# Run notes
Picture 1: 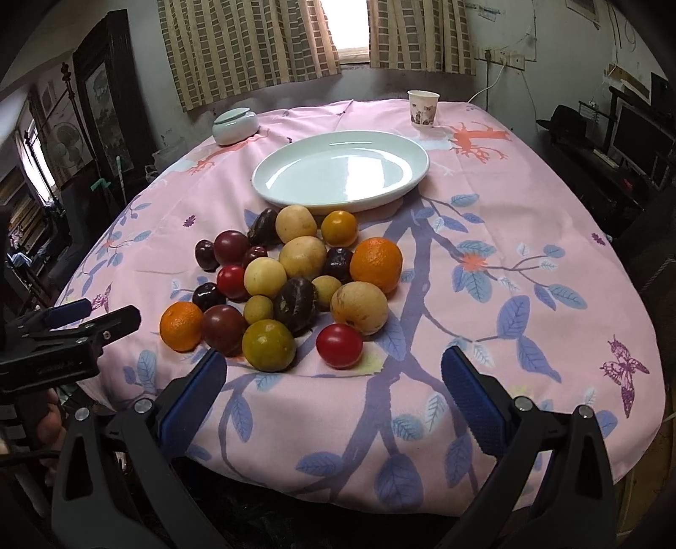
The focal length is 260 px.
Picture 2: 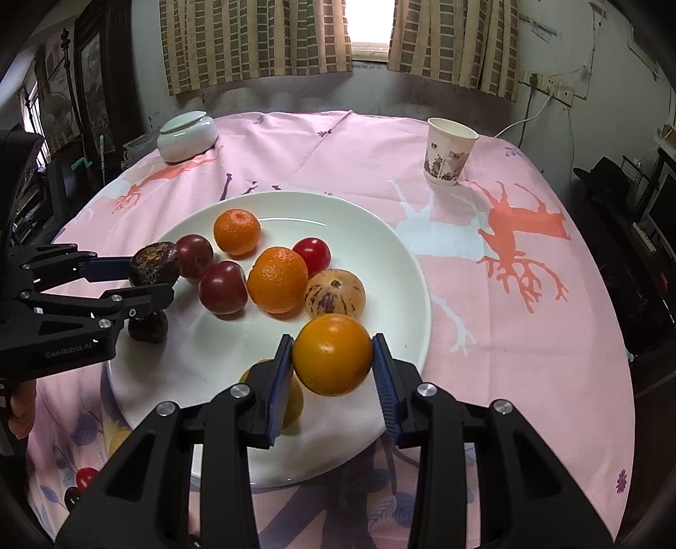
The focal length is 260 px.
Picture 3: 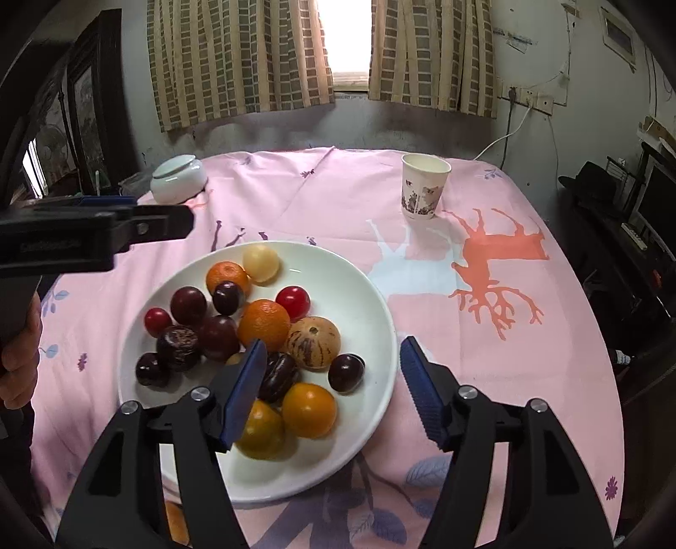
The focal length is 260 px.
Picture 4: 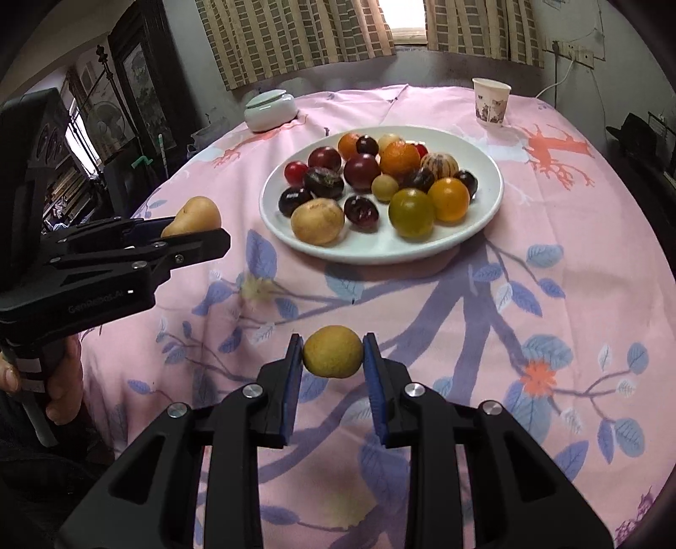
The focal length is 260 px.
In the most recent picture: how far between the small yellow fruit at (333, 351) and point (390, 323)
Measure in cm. 7.5cm
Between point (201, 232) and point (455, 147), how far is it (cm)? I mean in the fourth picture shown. 29.1cm
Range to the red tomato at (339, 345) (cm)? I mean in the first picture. 16.6cm
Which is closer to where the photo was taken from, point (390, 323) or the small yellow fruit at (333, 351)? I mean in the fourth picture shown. the small yellow fruit at (333, 351)
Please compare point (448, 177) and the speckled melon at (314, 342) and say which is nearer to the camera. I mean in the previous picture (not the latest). the speckled melon at (314, 342)
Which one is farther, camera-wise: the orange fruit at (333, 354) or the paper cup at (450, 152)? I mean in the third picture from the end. the paper cup
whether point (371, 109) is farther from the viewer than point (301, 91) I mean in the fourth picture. no
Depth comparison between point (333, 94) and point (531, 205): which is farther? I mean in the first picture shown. point (333, 94)
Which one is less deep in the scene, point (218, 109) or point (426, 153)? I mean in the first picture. point (426, 153)
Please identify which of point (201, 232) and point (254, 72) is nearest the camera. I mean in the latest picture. point (201, 232)
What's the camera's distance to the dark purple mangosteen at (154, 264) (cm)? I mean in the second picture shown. 14.6cm
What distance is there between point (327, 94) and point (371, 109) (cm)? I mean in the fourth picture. 26.6cm
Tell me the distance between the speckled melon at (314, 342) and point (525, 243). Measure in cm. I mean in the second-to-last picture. 30.9cm
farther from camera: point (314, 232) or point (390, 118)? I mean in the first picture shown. point (390, 118)
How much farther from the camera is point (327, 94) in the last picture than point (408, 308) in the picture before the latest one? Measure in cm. 39.9cm
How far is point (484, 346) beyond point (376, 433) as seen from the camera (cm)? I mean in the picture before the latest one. 3.6cm
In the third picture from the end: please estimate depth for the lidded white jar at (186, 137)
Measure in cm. 39.9cm
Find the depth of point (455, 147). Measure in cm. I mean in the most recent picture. 26.4cm
